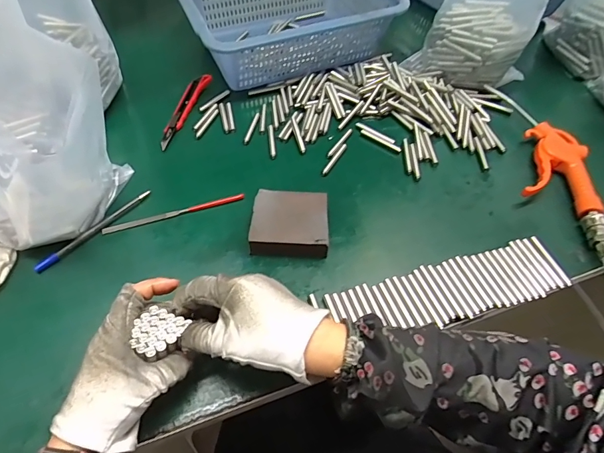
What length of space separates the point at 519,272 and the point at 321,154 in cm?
25.5

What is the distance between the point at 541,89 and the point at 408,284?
52.9 cm

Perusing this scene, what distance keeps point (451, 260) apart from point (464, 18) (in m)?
0.353

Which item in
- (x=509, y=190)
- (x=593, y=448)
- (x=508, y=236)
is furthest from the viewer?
(x=509, y=190)

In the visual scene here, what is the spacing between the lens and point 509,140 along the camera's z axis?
0.534 m

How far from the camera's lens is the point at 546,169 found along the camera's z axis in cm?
48.9

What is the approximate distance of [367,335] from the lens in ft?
0.896

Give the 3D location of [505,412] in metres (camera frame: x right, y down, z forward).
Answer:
(0.123, 0.113, 0.258)

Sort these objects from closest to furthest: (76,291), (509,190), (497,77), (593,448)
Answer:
(593,448), (76,291), (509,190), (497,77)

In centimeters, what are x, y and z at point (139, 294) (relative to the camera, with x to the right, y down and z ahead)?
(-13.0, 5.5, 31.4)

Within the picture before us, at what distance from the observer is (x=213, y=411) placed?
0.330 meters

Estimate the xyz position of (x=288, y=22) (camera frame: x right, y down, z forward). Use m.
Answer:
(-0.025, -0.369, 0.710)

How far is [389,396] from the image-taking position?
0.257 meters

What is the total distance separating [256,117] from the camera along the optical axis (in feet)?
1.802

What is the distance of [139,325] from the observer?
1.020 ft

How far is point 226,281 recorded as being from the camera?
296mm

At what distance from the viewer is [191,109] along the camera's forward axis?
1.806 feet

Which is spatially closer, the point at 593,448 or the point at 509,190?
the point at 593,448

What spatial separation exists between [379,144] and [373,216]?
127mm

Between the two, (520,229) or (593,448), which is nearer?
(593,448)

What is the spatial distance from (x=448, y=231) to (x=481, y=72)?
27.0cm

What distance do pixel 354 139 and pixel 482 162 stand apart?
16.2cm

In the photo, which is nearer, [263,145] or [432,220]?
[432,220]
